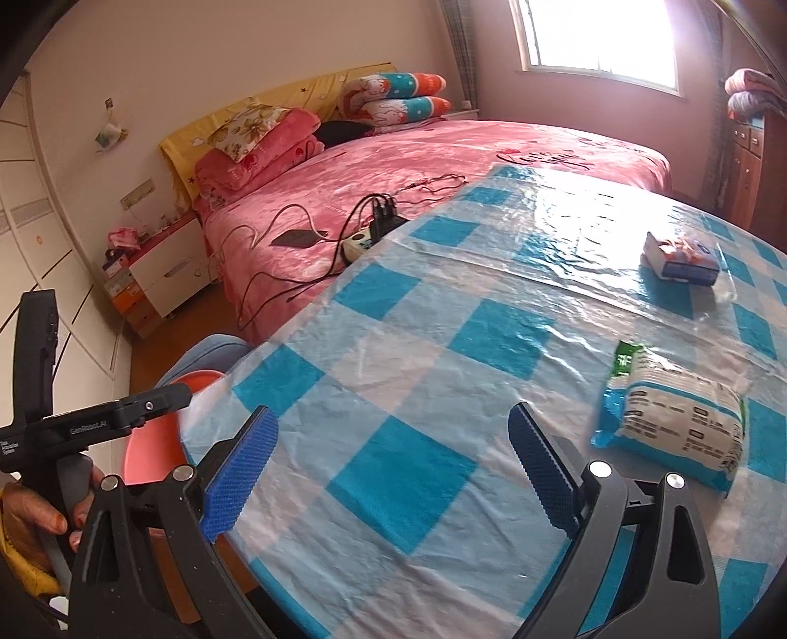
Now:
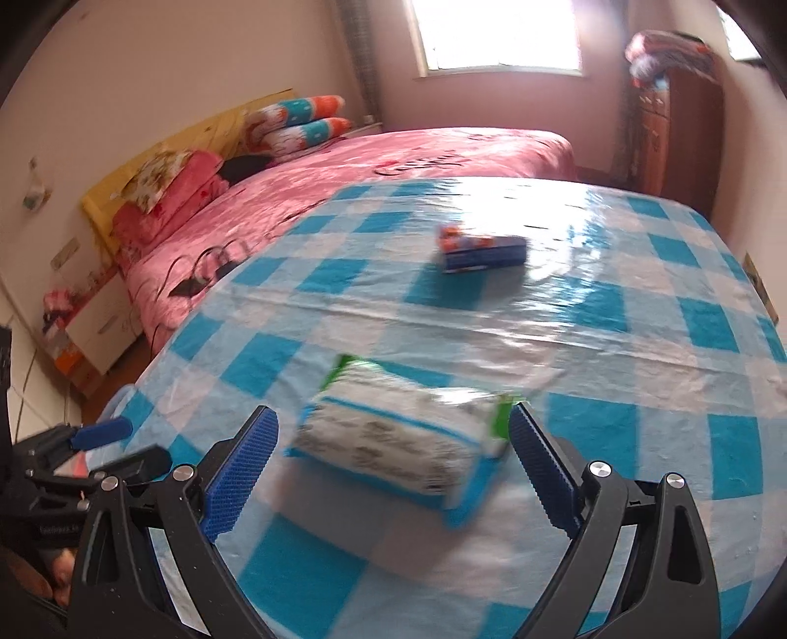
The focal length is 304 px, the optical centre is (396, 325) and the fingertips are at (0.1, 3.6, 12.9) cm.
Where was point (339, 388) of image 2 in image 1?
[655, 374]
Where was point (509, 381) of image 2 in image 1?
[728, 384]
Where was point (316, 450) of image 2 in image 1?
[646, 435]
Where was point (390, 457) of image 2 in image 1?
[709, 438]
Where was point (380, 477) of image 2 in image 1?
[691, 456]
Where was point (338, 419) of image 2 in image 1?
[666, 404]
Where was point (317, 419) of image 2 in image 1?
[645, 405]
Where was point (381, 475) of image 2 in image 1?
[695, 455]
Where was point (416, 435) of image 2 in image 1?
[722, 418]
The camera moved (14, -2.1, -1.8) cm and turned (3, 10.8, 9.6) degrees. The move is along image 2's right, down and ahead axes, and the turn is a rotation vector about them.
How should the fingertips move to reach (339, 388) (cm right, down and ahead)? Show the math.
Match in image 1: (655, 374)
Lens distortion: too large to triangulate
Depth by eye ≈ 15.1 cm
Right of the camera = (x − centre x) × depth ÷ focal length = (339 − 396) × 15.1 ÷ 304 = -2.8 cm
Down from the camera = (y − centre y) × depth ÷ focal length = (388 − 325) × 15.1 ÷ 304 = 3.1 cm
Offset = (right, down, depth) − fingertips = (-2.8, 3.1, 15.1) − (0.1, 3.6, 12.9) = (-2.9, -0.5, 2.2) cm
If I closed now, would that point be between the fingertips? no
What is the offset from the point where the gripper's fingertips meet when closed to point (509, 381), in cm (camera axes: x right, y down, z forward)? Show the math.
Match in image 1: (728, 384)
Lens distortion: too large to triangulate
Depth by eye ≈ 16.1 cm
Right of the camera ≈ 6.4 cm
Down from the camera ≈ 3.2 cm
Offset = (right, down, depth) − fingertips = (6.4, 3.2, 16.1) − (0.1, 3.6, 12.9) = (6.3, -0.4, 3.2) cm
If I closed now, would that point be between the fingertips? no
